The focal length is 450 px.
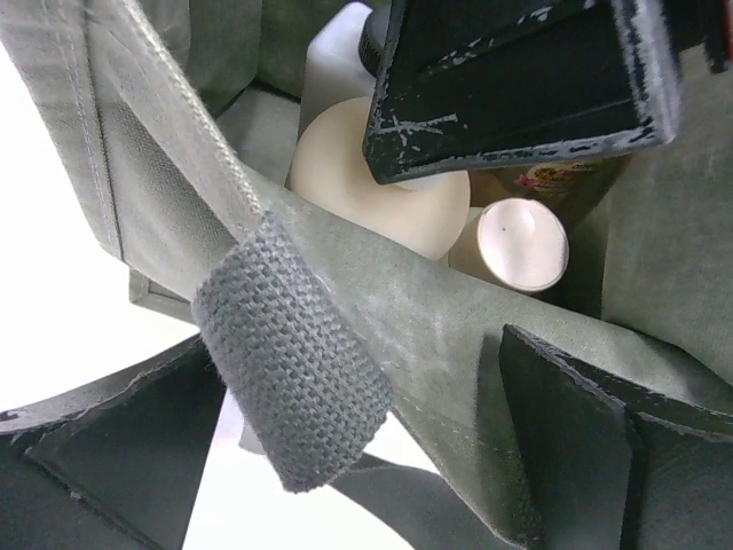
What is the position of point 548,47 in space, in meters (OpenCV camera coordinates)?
(0.032, -0.040, 0.078)

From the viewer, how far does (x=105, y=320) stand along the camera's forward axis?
0.301 meters

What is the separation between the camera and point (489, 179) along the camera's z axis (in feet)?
0.788

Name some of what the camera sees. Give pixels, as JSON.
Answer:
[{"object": "canvas bag", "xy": [458, 334]}]

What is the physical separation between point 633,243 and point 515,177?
0.231 feet

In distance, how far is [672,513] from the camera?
0.065 meters

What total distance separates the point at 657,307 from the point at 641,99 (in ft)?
0.397

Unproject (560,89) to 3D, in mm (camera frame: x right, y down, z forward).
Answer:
(35, -34, 80)

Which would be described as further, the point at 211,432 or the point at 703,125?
the point at 703,125

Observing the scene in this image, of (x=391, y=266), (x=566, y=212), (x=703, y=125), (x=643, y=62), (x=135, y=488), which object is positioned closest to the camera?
(x=643, y=62)

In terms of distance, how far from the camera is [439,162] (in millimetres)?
111

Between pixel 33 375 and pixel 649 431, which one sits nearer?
pixel 649 431

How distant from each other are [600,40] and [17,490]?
108mm

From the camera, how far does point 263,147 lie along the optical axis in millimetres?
359

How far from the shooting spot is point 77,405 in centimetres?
8.2

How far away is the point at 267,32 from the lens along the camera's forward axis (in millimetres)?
309

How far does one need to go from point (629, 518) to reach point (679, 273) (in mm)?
112

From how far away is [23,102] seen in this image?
1.084 ft
